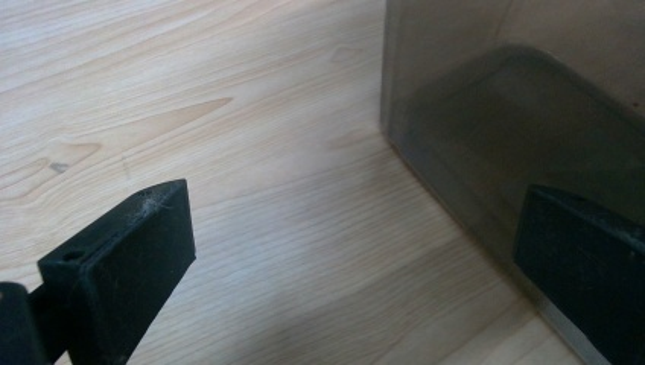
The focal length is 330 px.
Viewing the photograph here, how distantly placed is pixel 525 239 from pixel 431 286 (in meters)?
0.06

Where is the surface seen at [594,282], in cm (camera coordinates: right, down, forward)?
(5.7, 2.1, 6.9)

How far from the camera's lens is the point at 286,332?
130mm

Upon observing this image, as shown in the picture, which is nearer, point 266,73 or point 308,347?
point 308,347

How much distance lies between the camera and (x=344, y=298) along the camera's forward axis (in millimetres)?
135

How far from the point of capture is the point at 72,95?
0.19 m

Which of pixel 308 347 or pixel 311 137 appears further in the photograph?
pixel 311 137

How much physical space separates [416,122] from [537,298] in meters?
0.09

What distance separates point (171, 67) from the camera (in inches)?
7.81

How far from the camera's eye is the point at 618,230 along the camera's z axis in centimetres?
6.5

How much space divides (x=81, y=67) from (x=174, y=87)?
0.06 meters

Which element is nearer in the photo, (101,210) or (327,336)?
(327,336)

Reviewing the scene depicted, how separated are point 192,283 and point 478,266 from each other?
122mm

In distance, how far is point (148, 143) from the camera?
17.3 centimetres

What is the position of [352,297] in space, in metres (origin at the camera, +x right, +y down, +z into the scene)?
(0.012, 0.047, 0.136)

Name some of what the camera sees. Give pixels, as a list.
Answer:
- smoky box wall (519, 99)

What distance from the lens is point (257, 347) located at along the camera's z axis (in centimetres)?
12.7

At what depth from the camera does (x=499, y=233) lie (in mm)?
120
